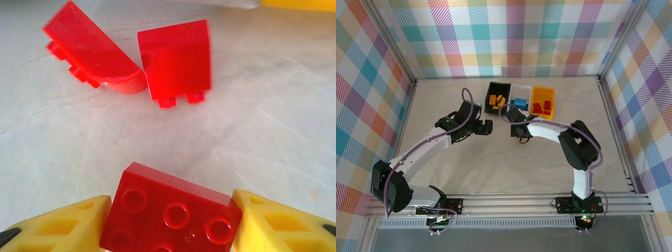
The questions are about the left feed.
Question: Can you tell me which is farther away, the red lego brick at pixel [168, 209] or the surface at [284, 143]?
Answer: That's the surface at [284, 143].

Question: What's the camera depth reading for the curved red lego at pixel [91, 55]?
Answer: 9.2cm.

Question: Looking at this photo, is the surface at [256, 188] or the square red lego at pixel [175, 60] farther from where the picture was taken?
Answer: Probably the surface at [256, 188].

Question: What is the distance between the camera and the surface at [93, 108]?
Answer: The camera is 12.4cm from the surface at [93, 108].

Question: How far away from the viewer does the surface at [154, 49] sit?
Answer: Estimated at 9.0cm.

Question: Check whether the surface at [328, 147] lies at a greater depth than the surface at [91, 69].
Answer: Yes

